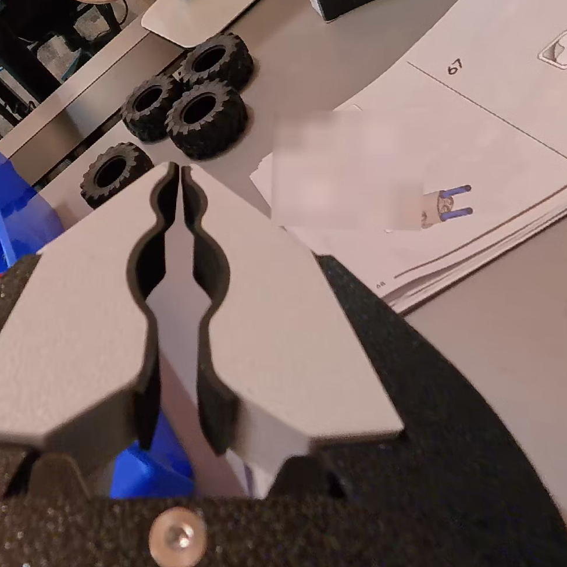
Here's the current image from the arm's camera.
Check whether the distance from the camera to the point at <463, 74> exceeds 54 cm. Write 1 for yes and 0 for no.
0
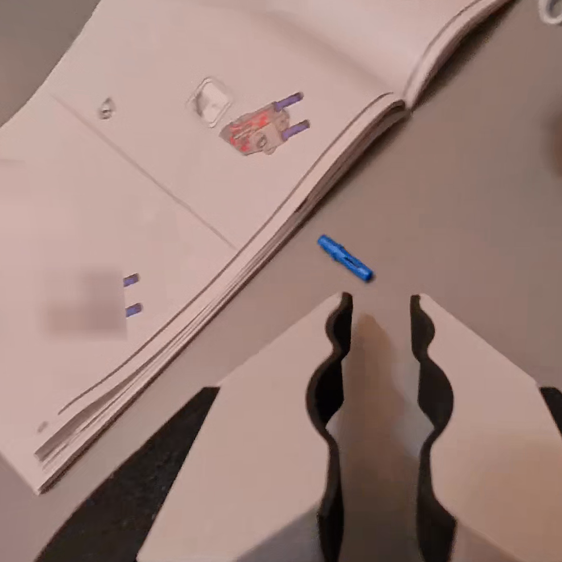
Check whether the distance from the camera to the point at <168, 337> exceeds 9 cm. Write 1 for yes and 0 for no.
1
